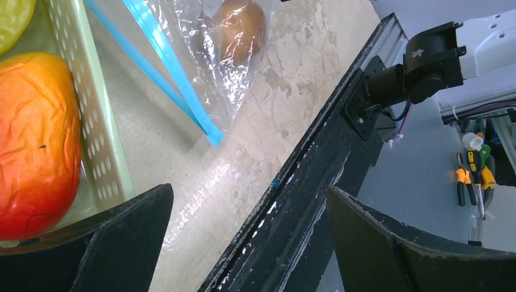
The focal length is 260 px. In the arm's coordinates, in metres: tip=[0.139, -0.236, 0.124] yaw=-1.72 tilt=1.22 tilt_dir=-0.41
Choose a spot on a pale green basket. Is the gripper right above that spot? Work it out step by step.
Pale green basket: at (58, 31)
Where the gripper would land: (178, 203)
Error right in the image ≈ -0.109 m
Error up in the image ≈ 0.110 m
Image right, in the arm's axes = (cos(yaw), sin(yaw)) = (cos(-1.72), sin(-1.72)) = (-0.149, -0.989)
Image up, in the arm's axes = (-sin(yaw), cos(yaw)) = (0.989, -0.149)
Move = error right × image right + error up × image up = -0.109 × (-0.149, -0.989) + 0.110 × (0.989, -0.149) = (0.125, 0.091) m
Goal = tip + move = (0.139, -0.236) + (0.125, 0.091) = (0.264, -0.145) m
Distance to move = √(0.125² + 0.091²) = 0.155 m
Lined up (within 0.02 m)? 0.155 ≥ 0.02, so no
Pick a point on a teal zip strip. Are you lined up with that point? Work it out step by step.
Teal zip strip: at (139, 59)
Where the gripper would land: (178, 203)
Error right in the image ≈ -0.052 m
Error up in the image ≈ 0.127 m
Image right, in the arm's axes = (cos(yaw), sin(yaw)) = (cos(-1.72), sin(-1.72)) = (-0.149, -0.989)
Image up, in the arm's axes = (-sin(yaw), cos(yaw)) = (0.989, -0.149)
Move = error right × image right + error up × image up = -0.052 × (-0.149, -0.989) + 0.127 × (0.989, -0.149) = (0.133, 0.033) m
Goal = tip + move = (0.139, -0.236) + (0.133, 0.033) = (0.272, -0.203) m
Distance to move = √(0.133² + 0.033²) = 0.137 m
Lined up (within 0.02 m)? 0.137 ≥ 0.02, so no
